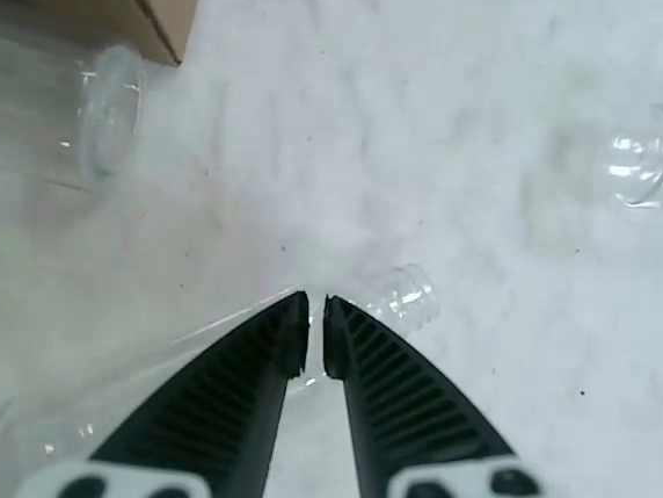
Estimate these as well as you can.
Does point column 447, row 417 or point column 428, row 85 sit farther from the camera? point column 428, row 85
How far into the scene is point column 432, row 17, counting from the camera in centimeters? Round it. 17cm
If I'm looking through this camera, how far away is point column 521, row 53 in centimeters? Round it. 17cm
